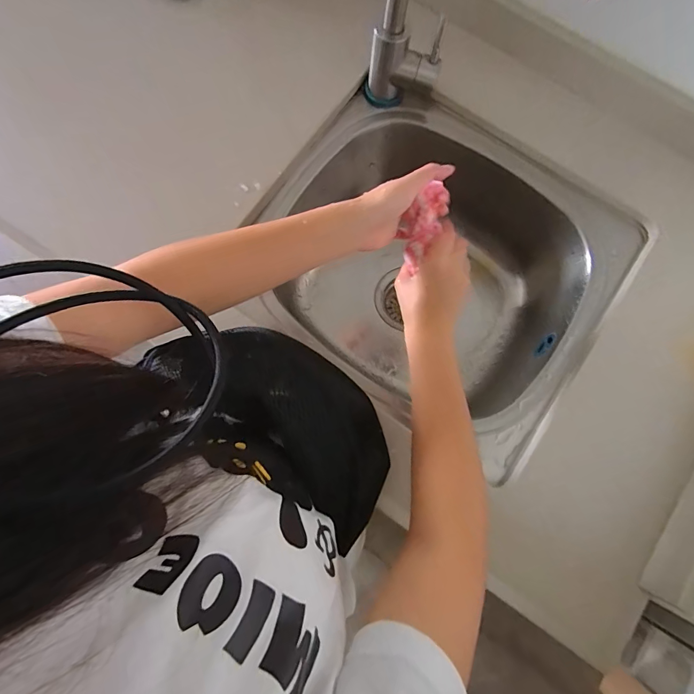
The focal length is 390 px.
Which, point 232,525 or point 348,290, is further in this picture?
point 348,290

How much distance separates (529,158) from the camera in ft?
1.682

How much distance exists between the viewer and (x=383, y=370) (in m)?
0.624

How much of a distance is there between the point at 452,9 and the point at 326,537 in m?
0.615

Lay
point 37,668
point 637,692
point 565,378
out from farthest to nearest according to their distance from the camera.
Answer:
point 637,692 > point 565,378 > point 37,668

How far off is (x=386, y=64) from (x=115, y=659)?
22.54 inches

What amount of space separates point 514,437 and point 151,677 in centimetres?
40.4

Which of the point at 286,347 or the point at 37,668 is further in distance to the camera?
the point at 286,347

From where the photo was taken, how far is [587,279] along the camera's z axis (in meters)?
0.491

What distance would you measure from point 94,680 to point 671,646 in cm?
140.5

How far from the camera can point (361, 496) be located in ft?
1.218

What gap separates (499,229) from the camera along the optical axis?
0.627 meters

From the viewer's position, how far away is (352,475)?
1.232 feet

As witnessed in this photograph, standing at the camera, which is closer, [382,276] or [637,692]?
[382,276]

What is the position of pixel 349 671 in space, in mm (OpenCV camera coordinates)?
(1, 165, 199)

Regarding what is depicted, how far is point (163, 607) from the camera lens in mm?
160

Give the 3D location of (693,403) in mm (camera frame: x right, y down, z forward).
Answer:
(401, 65, 454)

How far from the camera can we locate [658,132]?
49.5 cm

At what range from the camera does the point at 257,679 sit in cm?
16.3

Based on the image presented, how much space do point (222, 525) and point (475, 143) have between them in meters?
0.542

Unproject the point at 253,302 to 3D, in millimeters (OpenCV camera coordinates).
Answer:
(-115, -54, 482)

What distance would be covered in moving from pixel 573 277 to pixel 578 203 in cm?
9.5

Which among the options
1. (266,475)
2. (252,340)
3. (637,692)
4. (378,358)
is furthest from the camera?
(637,692)
